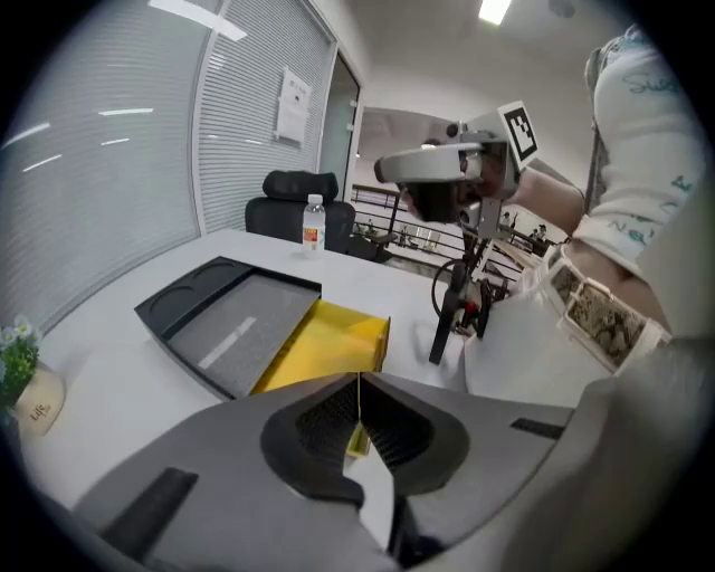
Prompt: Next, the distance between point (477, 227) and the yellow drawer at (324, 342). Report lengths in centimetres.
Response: 27.3 cm

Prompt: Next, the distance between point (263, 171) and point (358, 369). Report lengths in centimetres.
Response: 120.7 cm

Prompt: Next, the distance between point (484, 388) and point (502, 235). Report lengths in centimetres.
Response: 19.7 cm

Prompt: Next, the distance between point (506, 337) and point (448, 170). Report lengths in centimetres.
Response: 20.0 cm

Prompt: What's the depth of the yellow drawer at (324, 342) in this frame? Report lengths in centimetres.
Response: 26.9 cm

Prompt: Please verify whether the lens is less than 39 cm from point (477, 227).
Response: Yes

